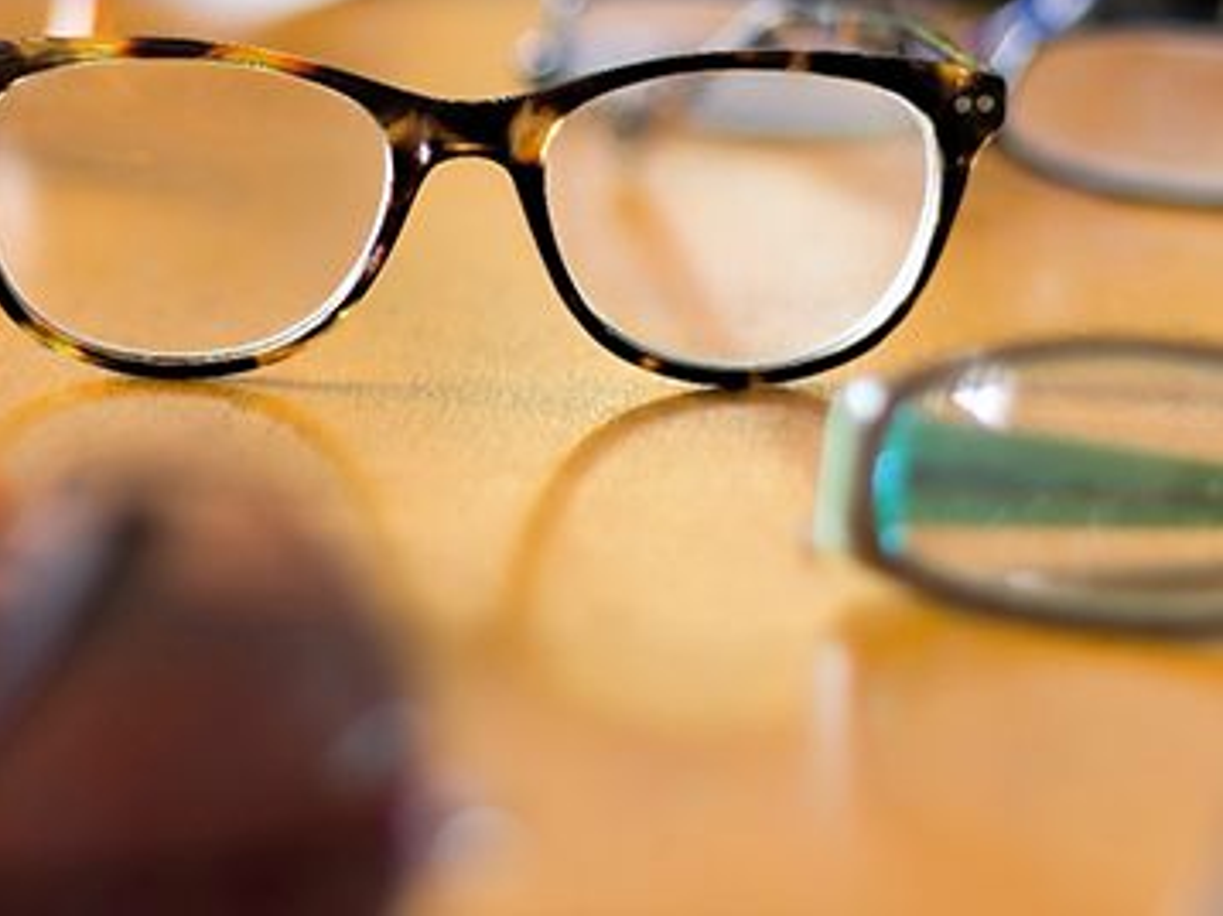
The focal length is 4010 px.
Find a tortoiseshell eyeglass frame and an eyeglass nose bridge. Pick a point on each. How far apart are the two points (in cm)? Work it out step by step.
Tortoiseshell eyeglass frame: at (421, 141), depth: about 48.5 cm
Eyeglass nose bridge: at (473, 131), depth: about 48.5 cm
Offset in the image plane: about 0.6 cm
Depth offset = 48.5 - 48.5 = 0.0 cm
Distance = sqrt(offset in the image plane^2 + depth offset^2) = sqrt(0.6^2 + 0.0^2) = 0.6 cm
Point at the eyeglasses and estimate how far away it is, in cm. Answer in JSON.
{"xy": [343, 162], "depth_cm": 50.9}
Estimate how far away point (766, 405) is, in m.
0.476
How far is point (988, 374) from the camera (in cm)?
44.3
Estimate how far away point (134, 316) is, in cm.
49.8
